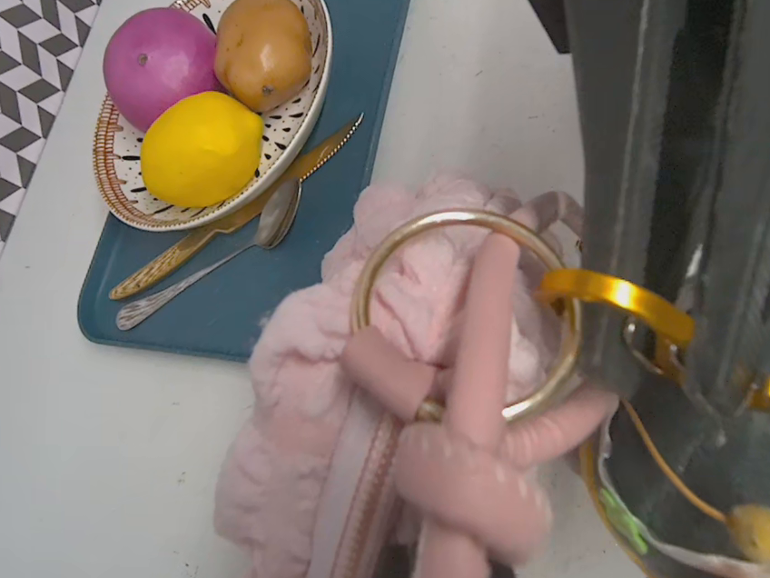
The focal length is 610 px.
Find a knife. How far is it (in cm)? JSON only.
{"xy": [172, 258], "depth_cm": 40.8}
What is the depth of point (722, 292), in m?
0.09
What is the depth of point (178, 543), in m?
0.34
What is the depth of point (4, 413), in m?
0.43
